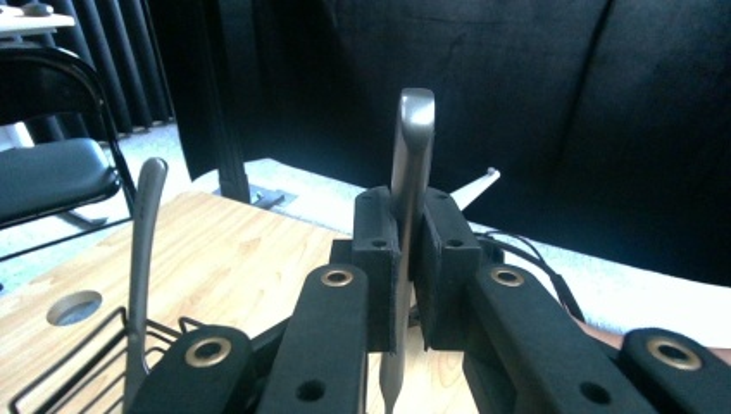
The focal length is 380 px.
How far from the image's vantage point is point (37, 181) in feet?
3.037

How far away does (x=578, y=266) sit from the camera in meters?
1.338

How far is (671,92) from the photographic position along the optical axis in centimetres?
89.7

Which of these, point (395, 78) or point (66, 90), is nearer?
point (66, 90)

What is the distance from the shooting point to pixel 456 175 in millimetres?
1251

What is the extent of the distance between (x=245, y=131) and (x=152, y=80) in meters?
1.096

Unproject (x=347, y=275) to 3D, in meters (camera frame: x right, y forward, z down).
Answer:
(-0.004, 0.074, 0.013)

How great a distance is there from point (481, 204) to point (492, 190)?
0.067 meters

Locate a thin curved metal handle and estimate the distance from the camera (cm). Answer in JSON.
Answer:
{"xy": [145, 225], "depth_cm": 23.3}

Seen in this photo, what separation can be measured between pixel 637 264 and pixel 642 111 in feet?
1.623

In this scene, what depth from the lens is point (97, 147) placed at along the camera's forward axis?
3.619 ft

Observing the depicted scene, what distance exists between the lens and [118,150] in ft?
3.250

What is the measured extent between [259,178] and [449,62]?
99.7 cm

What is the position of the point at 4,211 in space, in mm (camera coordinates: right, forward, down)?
(-821, 845, 9)

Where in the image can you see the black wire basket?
(52, 380)

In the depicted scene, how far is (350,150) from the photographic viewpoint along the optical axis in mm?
1417

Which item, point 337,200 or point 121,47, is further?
point 121,47

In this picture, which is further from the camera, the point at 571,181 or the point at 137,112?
the point at 137,112

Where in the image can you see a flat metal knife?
(409, 173)

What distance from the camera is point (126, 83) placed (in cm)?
205.4
